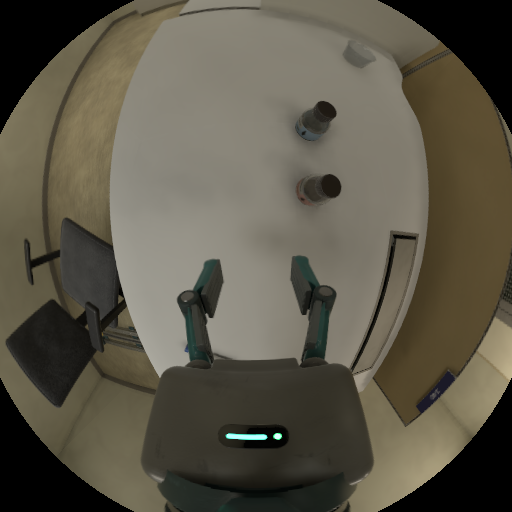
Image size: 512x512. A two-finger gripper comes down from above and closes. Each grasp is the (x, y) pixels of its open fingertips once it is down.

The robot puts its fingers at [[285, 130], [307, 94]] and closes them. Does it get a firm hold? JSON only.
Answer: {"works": false, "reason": "slips"}

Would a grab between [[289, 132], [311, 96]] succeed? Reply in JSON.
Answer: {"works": false, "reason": "slips"}

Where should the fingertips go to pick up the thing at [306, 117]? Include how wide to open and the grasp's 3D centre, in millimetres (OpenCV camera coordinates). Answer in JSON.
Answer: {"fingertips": [[313, 145], [315, 99]], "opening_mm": 81, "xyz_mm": [78, -178, 166]}

